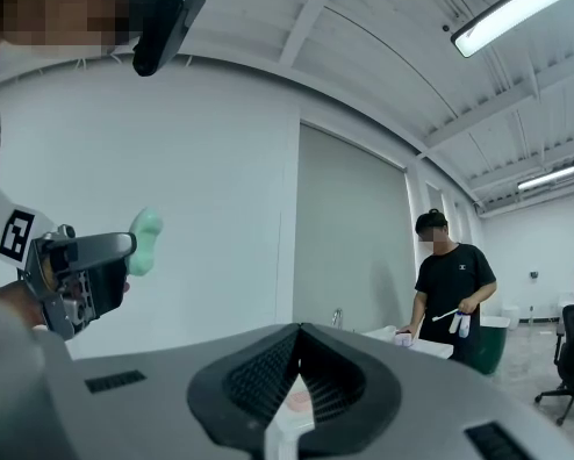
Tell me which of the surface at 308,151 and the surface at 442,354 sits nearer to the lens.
The surface at 442,354.

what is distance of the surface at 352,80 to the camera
Roughly 1.27m from the viewpoint.

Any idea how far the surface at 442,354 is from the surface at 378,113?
Approximately 1.92m.

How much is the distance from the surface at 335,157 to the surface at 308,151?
Looks like 0.27m.

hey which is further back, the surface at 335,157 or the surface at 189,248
My answer is the surface at 335,157.

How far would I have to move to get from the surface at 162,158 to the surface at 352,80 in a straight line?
About 1.64m.

